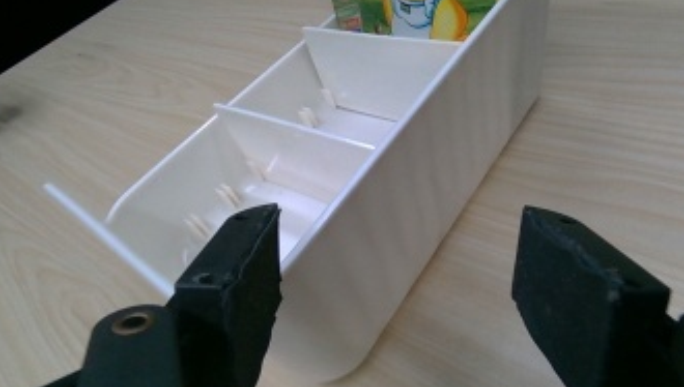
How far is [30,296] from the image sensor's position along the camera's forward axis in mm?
282

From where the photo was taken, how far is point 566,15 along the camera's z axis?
315 millimetres

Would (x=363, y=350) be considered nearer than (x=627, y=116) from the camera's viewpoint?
Yes

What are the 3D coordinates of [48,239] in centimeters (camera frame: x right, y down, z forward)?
(-20.5, 3.2, 31.8)

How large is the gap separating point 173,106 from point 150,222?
7.20 inches

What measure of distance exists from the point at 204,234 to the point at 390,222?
0.136 metres

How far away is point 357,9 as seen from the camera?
27.1 centimetres

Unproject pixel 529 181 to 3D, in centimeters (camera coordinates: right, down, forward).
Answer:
(9.6, -0.6, 22.7)

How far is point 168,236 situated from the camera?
0.251m

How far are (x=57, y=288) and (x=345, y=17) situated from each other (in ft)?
0.805

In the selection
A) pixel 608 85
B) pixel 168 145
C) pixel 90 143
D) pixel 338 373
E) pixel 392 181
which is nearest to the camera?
pixel 392 181

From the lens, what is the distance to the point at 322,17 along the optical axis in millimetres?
422

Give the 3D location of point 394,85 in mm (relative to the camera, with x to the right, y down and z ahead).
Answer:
(31, -63, 263)

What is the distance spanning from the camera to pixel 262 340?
0.084m

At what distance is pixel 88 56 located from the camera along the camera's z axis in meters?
0.552

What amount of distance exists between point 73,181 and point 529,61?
34.1cm

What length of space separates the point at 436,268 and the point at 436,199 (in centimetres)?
3.6

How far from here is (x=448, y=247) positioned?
215 mm

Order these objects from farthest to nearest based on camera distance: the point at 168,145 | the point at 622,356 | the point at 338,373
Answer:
1. the point at 168,145
2. the point at 338,373
3. the point at 622,356

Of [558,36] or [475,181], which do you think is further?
[558,36]

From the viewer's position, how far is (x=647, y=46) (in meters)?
0.269

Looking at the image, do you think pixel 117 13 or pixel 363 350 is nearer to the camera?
pixel 363 350

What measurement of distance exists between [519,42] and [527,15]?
1.2 cm
